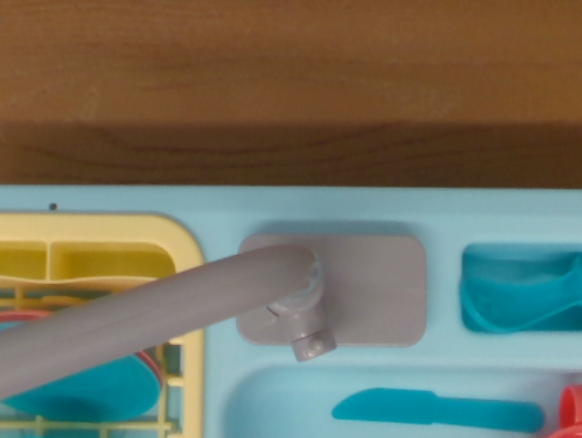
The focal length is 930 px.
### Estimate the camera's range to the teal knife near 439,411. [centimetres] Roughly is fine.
48 centimetres.

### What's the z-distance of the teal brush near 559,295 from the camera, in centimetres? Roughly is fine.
44 centimetres.

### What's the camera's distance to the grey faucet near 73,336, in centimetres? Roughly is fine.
24 centimetres.

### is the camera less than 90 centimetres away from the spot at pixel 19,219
Yes.

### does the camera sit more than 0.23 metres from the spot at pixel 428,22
Yes.

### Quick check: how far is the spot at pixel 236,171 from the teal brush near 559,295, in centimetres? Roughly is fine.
19 centimetres.

